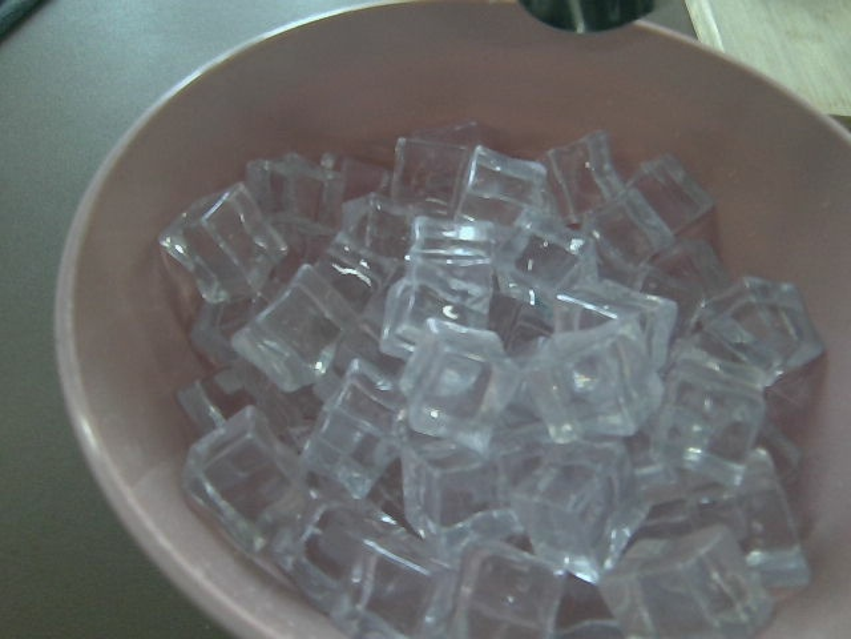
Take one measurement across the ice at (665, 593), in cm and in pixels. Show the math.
True span ≈ 3.1 cm
Opposite edges: (609, 605), (754, 576)
Span in the image = √((754 - 609)² + (605 - 576)²) = 148 px
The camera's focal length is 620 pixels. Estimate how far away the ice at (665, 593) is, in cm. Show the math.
Depth = focal length · true span / span in the image = 620 · 3.1 / 148 = 13.0 cm
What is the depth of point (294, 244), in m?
0.191
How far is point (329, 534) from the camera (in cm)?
14.7
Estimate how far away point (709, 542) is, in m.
0.134
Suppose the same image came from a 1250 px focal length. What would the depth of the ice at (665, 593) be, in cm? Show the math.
Depth = focal length · true span / span in the image = 1250 · 3.1 / 148 = 26.2 cm
